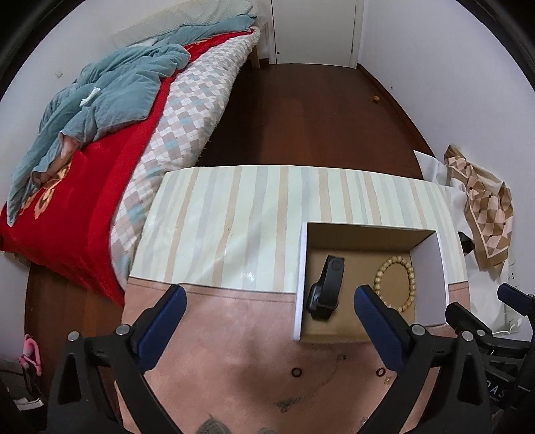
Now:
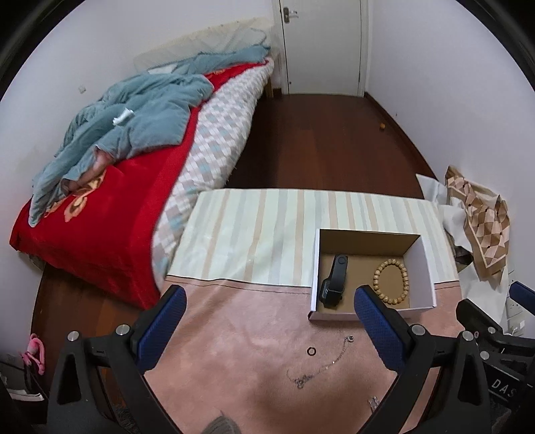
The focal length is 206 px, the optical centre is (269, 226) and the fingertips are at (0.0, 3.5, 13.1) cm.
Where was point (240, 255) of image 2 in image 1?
[208, 253]
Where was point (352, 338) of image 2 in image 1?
[345, 356]
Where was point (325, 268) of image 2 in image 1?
[314, 268]
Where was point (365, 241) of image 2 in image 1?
[365, 236]
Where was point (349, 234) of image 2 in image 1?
[345, 228]
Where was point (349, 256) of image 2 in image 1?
[345, 255]
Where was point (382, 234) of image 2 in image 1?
[387, 229]
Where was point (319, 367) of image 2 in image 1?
[306, 389]
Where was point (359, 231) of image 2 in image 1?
[358, 225]
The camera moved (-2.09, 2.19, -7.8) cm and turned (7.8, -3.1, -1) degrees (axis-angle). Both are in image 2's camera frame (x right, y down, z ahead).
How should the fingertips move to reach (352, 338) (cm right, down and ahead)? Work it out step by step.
In image 1: (345, 356)
Lens distortion: too large to triangulate
Depth ≈ 25.3 cm
Right of the camera ≈ 12.2 cm
Down from the camera ≈ 16.5 cm
Offset = (right, down, depth) − fingertips = (12.2, 16.5, 25.3) − (0.0, 3.5, 13.1) = (12.2, 13.0, 12.2) cm
Between the fingers? no
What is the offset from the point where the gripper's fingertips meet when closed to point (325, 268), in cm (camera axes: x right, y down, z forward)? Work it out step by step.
In image 1: (314, 268)
Lens distortion: small
Without the rotation = (314, 268) rotated by (-7.8, 3.1, 1) degrees = (327, 300)
Disparity in y = 300 − 268 = 32 px
Pixels from centre = 300 − 226 = 74 px
Depth = (focal length × move down − pixels from centre × move ahead) ÷ disparity = (206 × 2.19 − 74 × (-7.8)) ÷ 32 = (451.14 − (-577.2)) ÷ 32 = 1028.34 ÷ 32 = 32.1 cm
Right of the camera ≈ 9.1 cm
Down from the camera ≈ 6.9 cm
Offset = (right, down, depth) − fingertips = (9.1, 6.9, 32.1) − (0.0, 3.5, 13.1) = (9.1, 3.4, 19.0) cm
Between the fingers? no
